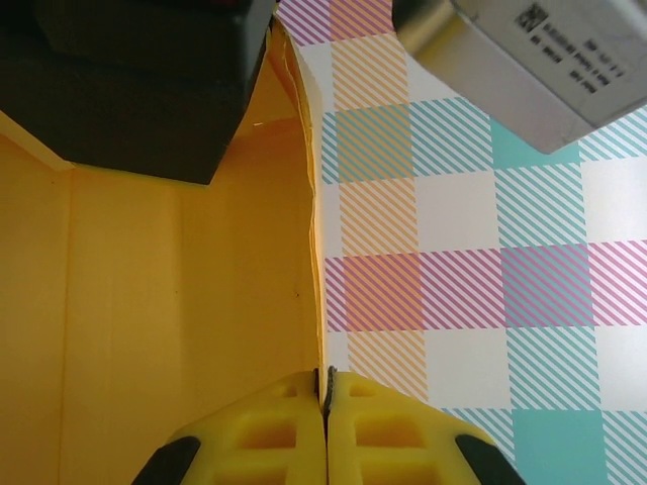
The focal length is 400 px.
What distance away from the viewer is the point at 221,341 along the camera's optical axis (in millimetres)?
177

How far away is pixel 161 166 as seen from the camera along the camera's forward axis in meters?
0.093

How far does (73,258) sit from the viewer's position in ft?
0.588

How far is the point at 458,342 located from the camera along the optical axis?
1.449 ft

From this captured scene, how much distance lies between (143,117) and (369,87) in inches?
17.13

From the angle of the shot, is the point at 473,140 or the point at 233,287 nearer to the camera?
the point at 233,287

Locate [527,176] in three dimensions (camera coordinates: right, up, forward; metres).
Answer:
(0.228, 0.074, 0.432)

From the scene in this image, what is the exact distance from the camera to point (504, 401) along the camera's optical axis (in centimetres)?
43.1

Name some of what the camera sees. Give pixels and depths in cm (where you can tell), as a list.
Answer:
- grey labelled housing (536, 61): 6.4 cm
- paper box (153, 304): 18.2 cm
- black block (143, 82)

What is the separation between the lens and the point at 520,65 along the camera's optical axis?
0.065m

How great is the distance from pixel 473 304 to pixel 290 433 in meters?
0.412

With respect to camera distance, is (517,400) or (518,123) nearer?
(518,123)

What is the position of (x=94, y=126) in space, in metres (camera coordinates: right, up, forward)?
(-0.046, 0.024, 0.081)

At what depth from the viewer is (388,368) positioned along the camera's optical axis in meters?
0.455

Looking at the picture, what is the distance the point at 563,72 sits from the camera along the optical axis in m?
0.065

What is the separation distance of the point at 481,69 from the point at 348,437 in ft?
0.213

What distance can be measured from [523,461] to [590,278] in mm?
210

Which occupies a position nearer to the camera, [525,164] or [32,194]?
[32,194]
